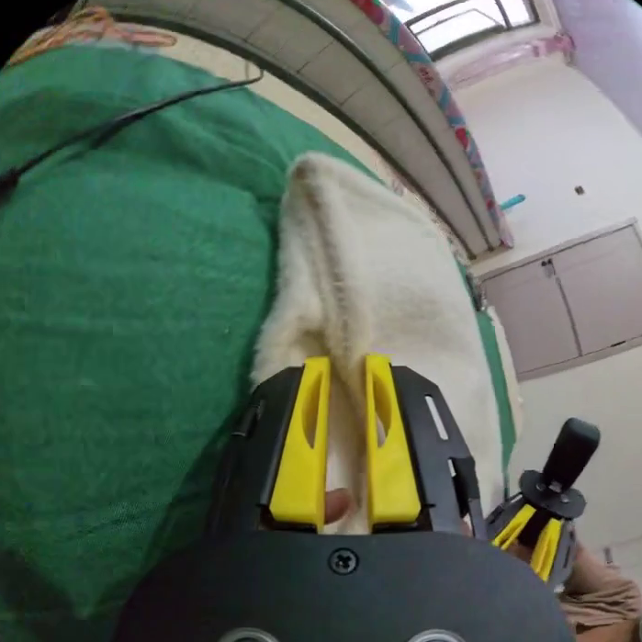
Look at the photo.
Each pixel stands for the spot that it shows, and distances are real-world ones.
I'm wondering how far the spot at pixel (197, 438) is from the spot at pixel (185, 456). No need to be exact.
Roughly 1 centimeter.
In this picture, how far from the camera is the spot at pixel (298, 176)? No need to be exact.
I'd say 19 centimeters.
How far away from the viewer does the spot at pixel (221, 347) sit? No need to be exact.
The spot at pixel (221, 347) sits about 13 centimeters away.
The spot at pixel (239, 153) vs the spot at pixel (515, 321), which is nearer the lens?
Looks like the spot at pixel (239, 153).
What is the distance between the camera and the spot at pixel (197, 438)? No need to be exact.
The spot at pixel (197, 438) sits about 10 centimeters away.
